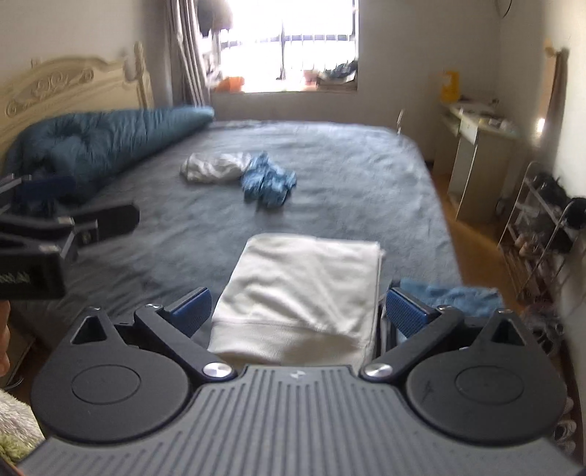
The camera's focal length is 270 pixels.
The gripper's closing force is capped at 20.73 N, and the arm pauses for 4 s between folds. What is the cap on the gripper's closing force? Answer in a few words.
20.73 N
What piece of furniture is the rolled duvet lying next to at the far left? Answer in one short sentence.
The rolled duvet is next to the cream headboard.
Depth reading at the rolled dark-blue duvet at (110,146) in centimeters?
It's 114.7 centimeters away.
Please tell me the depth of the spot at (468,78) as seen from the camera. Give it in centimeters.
That's 167.5 centimeters.
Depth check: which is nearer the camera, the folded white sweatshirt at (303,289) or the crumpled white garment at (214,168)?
Pretty sure it's the folded white sweatshirt.
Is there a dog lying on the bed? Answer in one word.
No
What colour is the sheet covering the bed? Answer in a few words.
Dark grey
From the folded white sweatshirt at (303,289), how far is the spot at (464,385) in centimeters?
It's about 35.6 centimeters.
